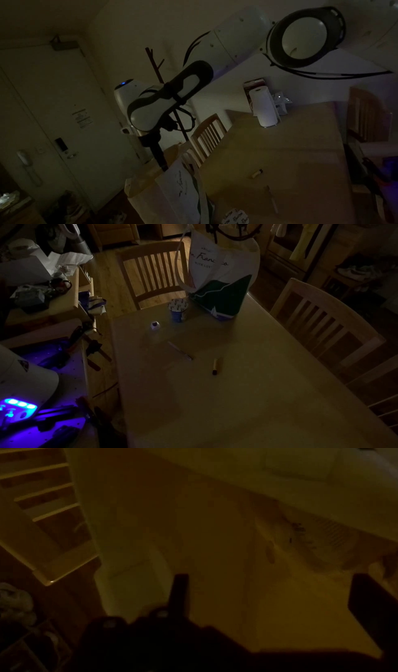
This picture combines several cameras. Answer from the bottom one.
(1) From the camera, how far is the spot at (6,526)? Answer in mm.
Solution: Somewhere near 451 millimeters.
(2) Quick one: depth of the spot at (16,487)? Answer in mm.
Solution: Estimated at 511 millimeters.
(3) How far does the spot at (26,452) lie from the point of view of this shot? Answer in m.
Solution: The spot at (26,452) sits about 0.567 meters away.
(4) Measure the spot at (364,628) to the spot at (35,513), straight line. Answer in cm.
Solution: approx 51.5 centimeters
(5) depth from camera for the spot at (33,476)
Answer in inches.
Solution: Depth: 22.0 inches.
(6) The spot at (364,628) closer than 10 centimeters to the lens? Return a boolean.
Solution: false
